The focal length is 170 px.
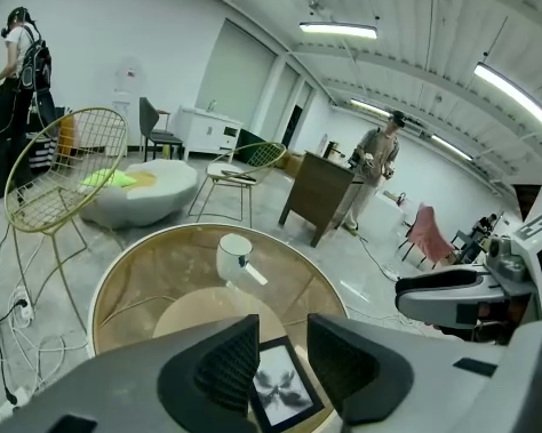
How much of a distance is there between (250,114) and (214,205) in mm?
3025

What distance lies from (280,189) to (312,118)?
139.39 inches

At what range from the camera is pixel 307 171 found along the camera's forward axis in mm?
1456

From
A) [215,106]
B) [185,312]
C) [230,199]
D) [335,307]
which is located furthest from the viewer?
[215,106]

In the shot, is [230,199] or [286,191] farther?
[286,191]

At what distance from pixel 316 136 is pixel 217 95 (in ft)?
12.129

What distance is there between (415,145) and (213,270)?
5950 millimetres

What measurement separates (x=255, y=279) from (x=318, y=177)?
3.454ft

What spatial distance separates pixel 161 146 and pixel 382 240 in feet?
12.535

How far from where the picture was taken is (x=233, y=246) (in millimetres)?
364

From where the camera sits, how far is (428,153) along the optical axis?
12.363ft

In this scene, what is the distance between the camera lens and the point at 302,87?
4096 mm

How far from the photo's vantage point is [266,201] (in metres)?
2.130

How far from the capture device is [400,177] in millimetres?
4366

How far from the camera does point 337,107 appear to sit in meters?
4.961

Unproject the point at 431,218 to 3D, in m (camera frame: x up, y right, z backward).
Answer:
(0.014, 2.054, -1.721)

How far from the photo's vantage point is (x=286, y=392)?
19.6 centimetres

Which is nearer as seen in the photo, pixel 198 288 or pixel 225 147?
pixel 198 288

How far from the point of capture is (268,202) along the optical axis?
210.5cm

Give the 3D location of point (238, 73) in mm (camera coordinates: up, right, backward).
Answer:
(2773, -646, -2852)

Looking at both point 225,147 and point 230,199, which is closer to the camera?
point 230,199

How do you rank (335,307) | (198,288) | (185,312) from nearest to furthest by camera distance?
(335,307) → (185,312) → (198,288)

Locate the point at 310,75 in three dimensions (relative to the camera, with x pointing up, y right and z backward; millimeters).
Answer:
(3816, 1007, -3946)
